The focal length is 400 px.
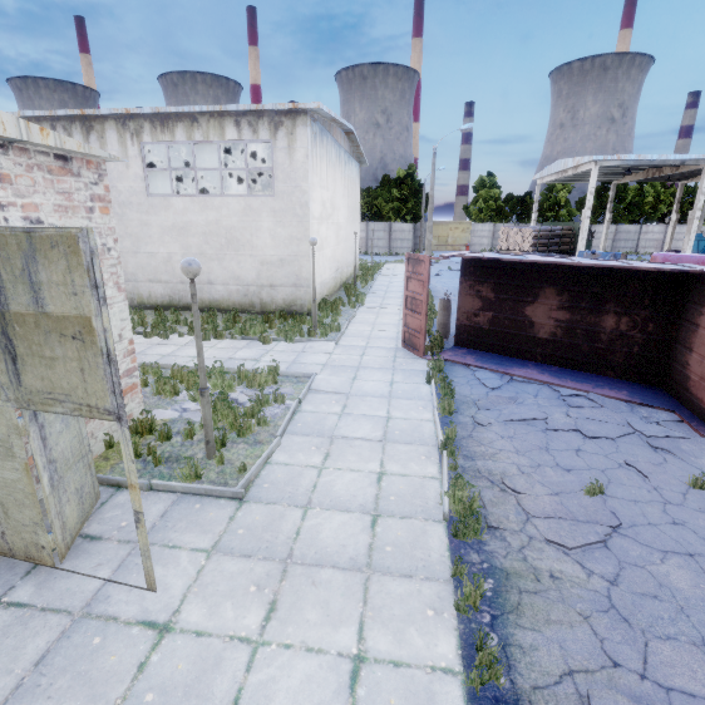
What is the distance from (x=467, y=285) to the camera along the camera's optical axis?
12.4 m

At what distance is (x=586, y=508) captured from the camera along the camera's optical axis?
235 inches

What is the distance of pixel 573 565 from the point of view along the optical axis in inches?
198

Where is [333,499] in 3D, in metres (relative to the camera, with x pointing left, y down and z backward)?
(0.29, 2.22, -6.13)

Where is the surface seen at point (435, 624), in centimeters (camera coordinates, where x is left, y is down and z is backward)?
(-88, 285, -429)

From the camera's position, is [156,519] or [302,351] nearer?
[156,519]

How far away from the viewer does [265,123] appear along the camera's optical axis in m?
15.2

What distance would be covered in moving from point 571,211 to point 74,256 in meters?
62.5

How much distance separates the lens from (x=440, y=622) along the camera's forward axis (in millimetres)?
4302

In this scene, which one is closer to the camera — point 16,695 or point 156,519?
point 16,695

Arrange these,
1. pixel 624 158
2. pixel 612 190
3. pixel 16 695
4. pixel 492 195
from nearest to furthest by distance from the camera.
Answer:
pixel 16 695 < pixel 624 158 < pixel 612 190 < pixel 492 195

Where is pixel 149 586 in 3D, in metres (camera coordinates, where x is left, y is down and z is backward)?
(2.22, 2.56, -4.46)

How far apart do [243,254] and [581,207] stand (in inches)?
2051

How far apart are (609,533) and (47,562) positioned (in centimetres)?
705

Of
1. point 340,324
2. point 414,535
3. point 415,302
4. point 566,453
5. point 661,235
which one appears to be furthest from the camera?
point 661,235

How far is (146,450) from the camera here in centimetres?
734

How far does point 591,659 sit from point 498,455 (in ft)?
11.6

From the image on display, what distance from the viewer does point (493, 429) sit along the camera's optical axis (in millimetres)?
8195

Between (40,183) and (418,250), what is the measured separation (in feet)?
163

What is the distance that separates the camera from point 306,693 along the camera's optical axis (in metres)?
3.67

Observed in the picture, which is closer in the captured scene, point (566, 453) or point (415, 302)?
point (566, 453)

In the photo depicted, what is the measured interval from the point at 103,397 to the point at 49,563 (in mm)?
2573

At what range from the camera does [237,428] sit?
7.75 m
